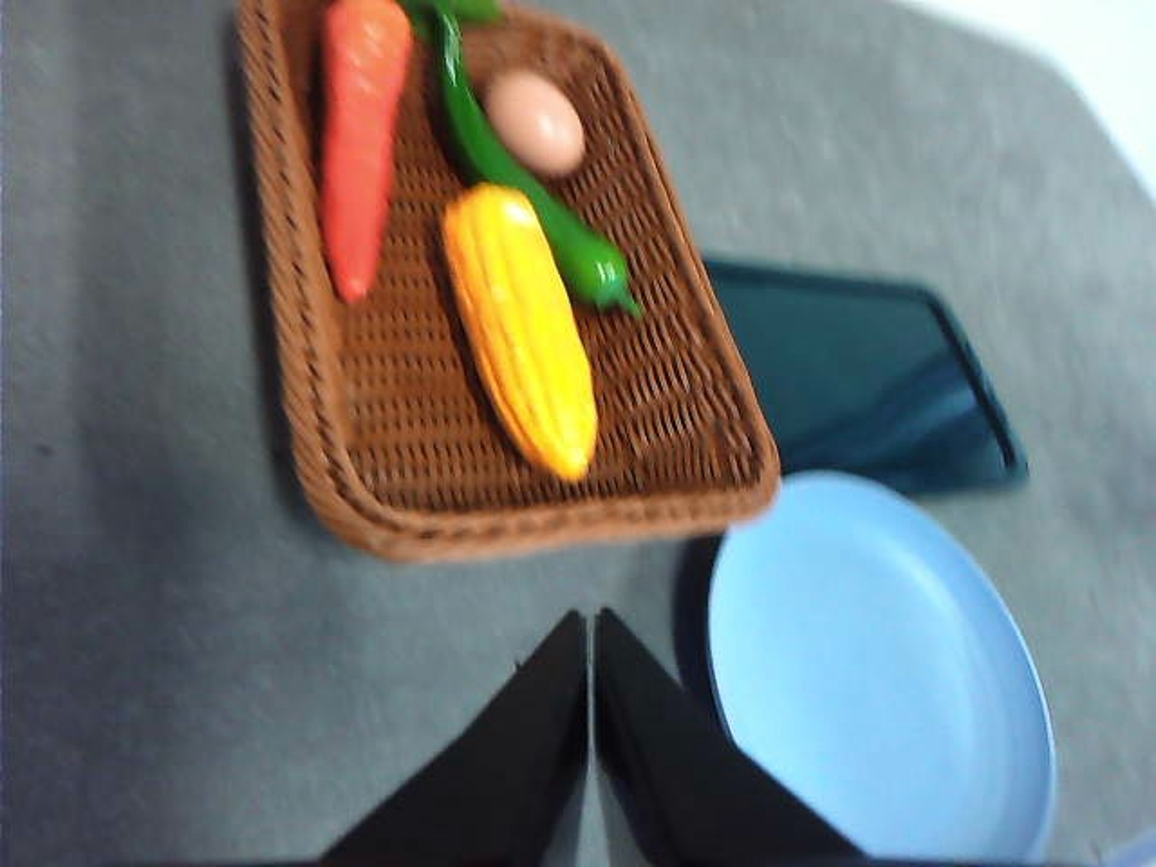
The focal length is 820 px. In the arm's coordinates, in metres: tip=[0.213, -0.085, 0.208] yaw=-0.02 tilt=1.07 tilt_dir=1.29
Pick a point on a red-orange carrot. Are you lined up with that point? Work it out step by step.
Red-orange carrot: pixel (360, 129)
Where the gripper would land if it went straight down: (336, 861)
Error right in the picture ≈ -0.053 m (measured in the arm's xy plane; from this camera angle, the point appears right of the landing spot)
Error up in the picture ≈ 0.266 m
Picture right, in the arm's axes = (cos(yaw), sin(yaw)) = (cos(-0.02), sin(-0.02)) = (1.000, -0.020)
Picture up, in the arm's axes = (-sin(yaw), cos(yaw)) = (0.020, 1.000)
Move = error right * picture right + error up * picture up = -0.053 * (1.000, -0.020) + 0.266 * (0.020, 1.000) = (-0.048, 0.267) m
Target = tip + move = (0.213, -0.085) + (-0.048, 0.267) = (0.165, 0.182) m
Distance to move = sqrt((-0.048)^2 + 0.267^2) = 0.271 m
Lined up (within 0.02 m)? 0.271 >= 0.02, so no
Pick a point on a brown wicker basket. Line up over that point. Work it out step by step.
Brown wicker basket: pixel (289, 345)
Where the gripper would land if it went straight down: (336, 861)
Error right in the picture ≈ -0.056 m
Error up in the picture ≈ 0.138 m
Picture right, in the arm's axes = (cos(yaw), sin(yaw)) = (cos(-0.02), sin(-0.02)) = (1.000, -0.020)
Picture up, in the arm's axes = (-sin(yaw), cos(yaw)) = (0.020, 1.000)
Move = error right * picture right + error up * picture up = -0.056 * (1.000, -0.020) + 0.138 * (0.020, 1.000) = (-0.053, 0.139) m
Target = tip + move = (0.213, -0.085) + (-0.053, 0.139) = (0.160, 0.054) m
Distance to move = sqrt((-0.053)^2 + 0.139^2) = 0.149 m
Already lined up (within 0.02 m)? 0.149 >= 0.02, so no
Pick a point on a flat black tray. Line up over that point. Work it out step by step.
Flat black tray: pixel (851, 372)
Where the gripper would land if it went straight down: (336, 861)
Error right in the picture ≈ 0.259 m
Error up in the picture ≈ 0.287 m
Picture right, in the arm's axes = (cos(yaw), sin(yaw)) = (cos(-0.02), sin(-0.02)) = (1.000, -0.020)
Picture up, in the arm's axes = (-sin(yaw), cos(yaw)) = (0.020, 1.000)
Move = error right * picture right + error up * picture up = 0.259 * (1.000, -0.020) + 0.287 * (0.020, 1.000) = (0.265, 0.282) m
Target = tip + move = (0.213, -0.085) + (0.265, 0.282) = (0.478, 0.197) m
Distance to move = sqrt(0.265^2 + 0.282^2) = 0.387 m
Already lined up (within 0.02 m)? 0.387 >= 0.02, so no
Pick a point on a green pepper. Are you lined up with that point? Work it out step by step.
Green pepper: pixel (582, 253)
Where the gripper would land if it went straight down: (336, 861)
Error right in the picture ≈ 0.056 m
Error up in the picture ≈ 0.252 m
Picture right, in the arm's axes = (cos(yaw), sin(yaw)) = (cos(-0.02), sin(-0.02)) = (1.000, -0.020)
Picture up, in the arm's axes = (-sin(yaw), cos(yaw)) = (0.020, 1.000)
Move = error right * picture right + error up * picture up = 0.056 * (1.000, -0.020) + 0.252 * (0.020, 1.000) = (0.061, 0.251) m
Target = tip + move = (0.213, -0.085) + (0.061, 0.251) = (0.274, 0.166) m
Distance to move = sqrt(0.061^2 + 0.251^2) = 0.258 m
Lined up (within 0.02 m)? 0.258 >= 0.02, so no
